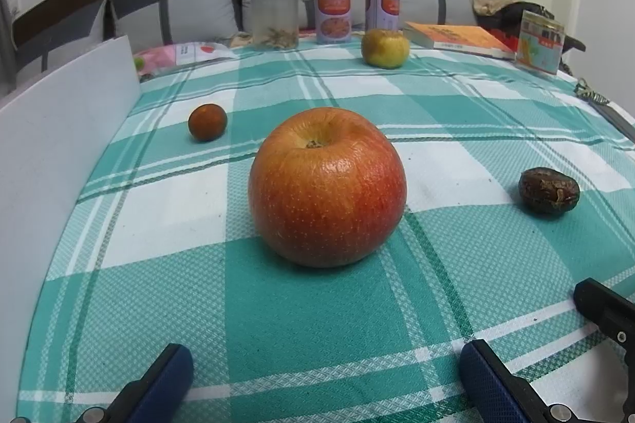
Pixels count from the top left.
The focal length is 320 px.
To focus on the yellow-green apple at (384,49) instead of the big red apple at (328,187), should a photographer set the lens farther or nearer?
Answer: farther
After turning the image a quarter turn counterclockwise, would the big red apple at (328,187) sit below or above the small orange fruit at (207,123)?
Answer: above
Suppose a depth-based mist overlay is applied to the picture. Which of the big red apple at (328,187) or the yellow-green apple at (384,49) would be hidden more by the mist?
Answer: the yellow-green apple
Which of the small orange fruit at (207,123) or the big red apple at (328,187) would leave more free room in a box after being packed?
Answer: the small orange fruit
To make the centring error on the small orange fruit at (207,123) worse, should the camera be rotated right or left?
Answer: right
Suppose a life-size photo of the small orange fruit at (207,123) is scaled to the real-world size of the big red apple at (328,187). Does it get reduced?
Answer: no
